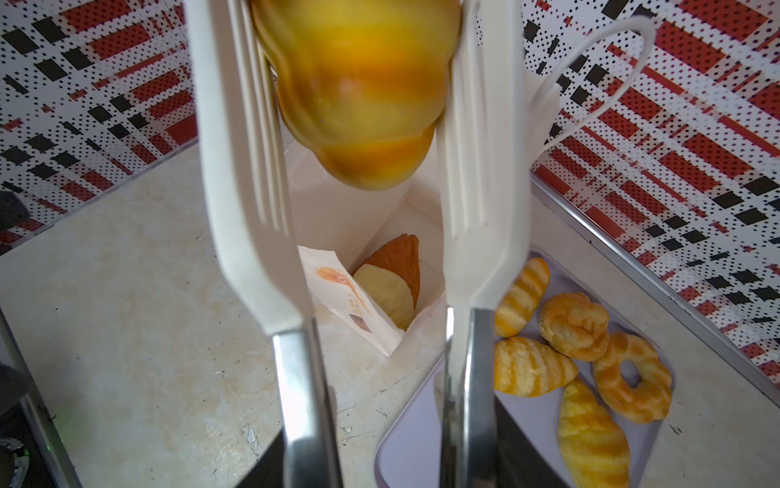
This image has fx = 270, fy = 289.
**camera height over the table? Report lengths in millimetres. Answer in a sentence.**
The camera is 408 millimeters above the table.

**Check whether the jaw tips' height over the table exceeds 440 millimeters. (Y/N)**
N

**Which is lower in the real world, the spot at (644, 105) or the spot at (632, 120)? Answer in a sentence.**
Of the spot at (644, 105) and the spot at (632, 120), the spot at (632, 120) is lower.

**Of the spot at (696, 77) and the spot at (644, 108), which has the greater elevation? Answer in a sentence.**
The one that's higher is the spot at (696, 77).

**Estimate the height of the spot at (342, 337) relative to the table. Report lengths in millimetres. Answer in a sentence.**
Relative to the table, the height of the spot at (342, 337) is 0 millimeters.

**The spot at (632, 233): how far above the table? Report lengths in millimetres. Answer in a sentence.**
The spot at (632, 233) is 0 millimeters above the table.

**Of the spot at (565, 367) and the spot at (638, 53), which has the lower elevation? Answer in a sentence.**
Of the spot at (565, 367) and the spot at (638, 53), the spot at (565, 367) is lower.

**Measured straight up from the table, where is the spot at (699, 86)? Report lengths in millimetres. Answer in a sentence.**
The spot at (699, 86) is 212 millimeters above the table.

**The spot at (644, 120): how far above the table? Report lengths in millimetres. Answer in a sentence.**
The spot at (644, 120) is 153 millimeters above the table.

